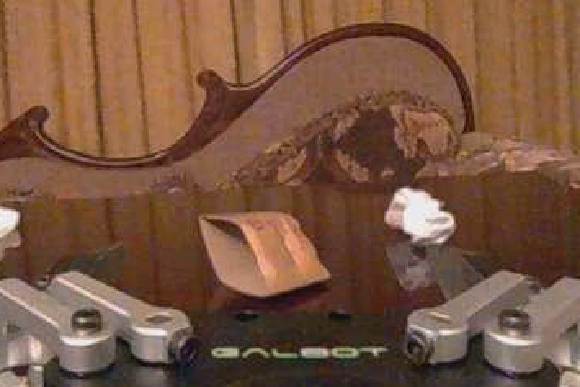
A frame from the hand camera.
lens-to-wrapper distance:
0.436 m
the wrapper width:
0.081 m
